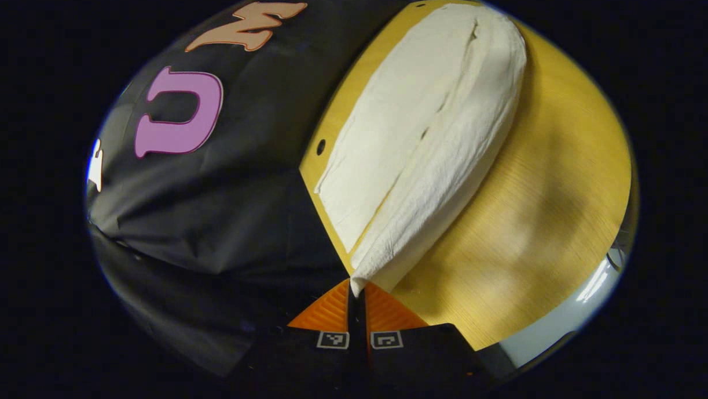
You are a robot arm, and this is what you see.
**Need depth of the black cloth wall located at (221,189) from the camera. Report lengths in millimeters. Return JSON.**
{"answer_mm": 502}

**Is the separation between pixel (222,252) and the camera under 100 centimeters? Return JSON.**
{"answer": true}

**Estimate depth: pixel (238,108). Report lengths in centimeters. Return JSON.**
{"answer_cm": 40.3}

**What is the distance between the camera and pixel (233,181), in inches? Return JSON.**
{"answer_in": 20.7}

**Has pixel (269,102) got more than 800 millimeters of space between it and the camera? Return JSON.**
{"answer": false}

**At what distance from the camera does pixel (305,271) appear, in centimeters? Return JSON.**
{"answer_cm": 72.1}

